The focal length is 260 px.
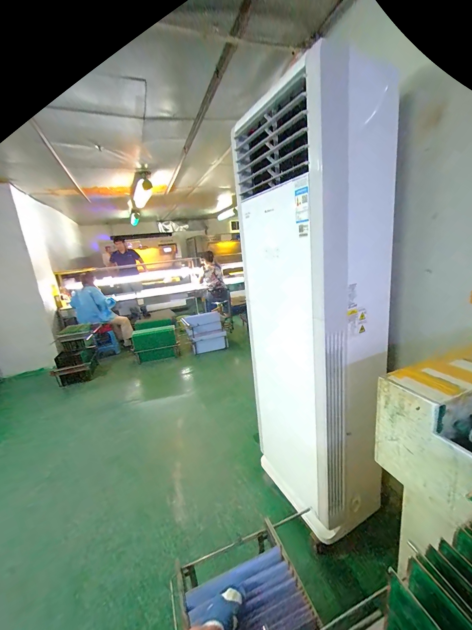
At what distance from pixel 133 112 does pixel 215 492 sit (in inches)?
109.42

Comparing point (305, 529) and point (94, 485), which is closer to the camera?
point (305, 529)

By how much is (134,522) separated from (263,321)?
1335 mm

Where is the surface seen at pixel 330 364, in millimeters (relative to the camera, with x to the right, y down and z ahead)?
(374, 196, 1029)

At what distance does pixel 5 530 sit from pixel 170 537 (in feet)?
3.252

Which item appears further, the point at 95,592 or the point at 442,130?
the point at 95,592

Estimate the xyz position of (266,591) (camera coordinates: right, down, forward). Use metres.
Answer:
(0.105, 0.954, 0.902)

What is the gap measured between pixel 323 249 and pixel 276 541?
1212 millimetres

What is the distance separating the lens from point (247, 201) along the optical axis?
1.270 meters

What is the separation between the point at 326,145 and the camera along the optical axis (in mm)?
849

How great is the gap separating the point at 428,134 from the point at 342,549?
1.939 meters

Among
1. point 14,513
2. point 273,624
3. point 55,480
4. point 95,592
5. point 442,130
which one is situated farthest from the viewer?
point 55,480

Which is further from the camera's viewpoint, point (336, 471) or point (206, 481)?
point (206, 481)

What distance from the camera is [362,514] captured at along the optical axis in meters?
1.314

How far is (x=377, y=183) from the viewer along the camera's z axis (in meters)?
0.971

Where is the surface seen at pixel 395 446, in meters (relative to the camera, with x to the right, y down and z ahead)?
(0.413, 0.340, 0.674)

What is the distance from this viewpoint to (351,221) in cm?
95.1

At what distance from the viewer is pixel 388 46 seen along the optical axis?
1.223 metres

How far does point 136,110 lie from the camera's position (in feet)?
6.655

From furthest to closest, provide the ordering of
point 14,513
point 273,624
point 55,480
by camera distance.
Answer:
1. point 55,480
2. point 14,513
3. point 273,624

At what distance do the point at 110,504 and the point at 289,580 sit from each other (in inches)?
44.84

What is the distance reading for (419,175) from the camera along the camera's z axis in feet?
3.519

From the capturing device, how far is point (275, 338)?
1.661m
